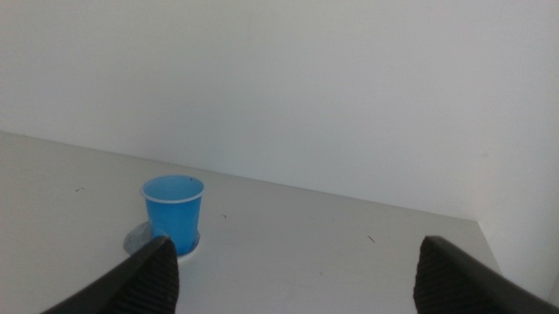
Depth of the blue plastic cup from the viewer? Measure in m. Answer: about 0.42 metres
